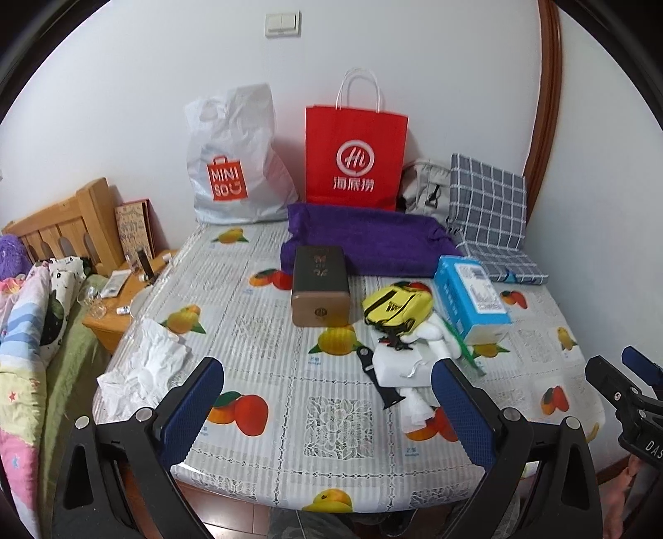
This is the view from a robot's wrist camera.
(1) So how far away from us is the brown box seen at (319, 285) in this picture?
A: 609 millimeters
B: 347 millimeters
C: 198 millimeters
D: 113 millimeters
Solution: B
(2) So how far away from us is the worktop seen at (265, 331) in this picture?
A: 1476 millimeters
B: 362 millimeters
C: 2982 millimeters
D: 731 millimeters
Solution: B
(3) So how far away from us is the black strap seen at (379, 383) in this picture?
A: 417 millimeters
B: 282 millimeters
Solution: B
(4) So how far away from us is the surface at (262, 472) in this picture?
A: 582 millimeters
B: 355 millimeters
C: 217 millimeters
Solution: C
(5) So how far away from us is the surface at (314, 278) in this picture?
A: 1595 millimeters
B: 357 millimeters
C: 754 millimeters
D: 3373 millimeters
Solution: B
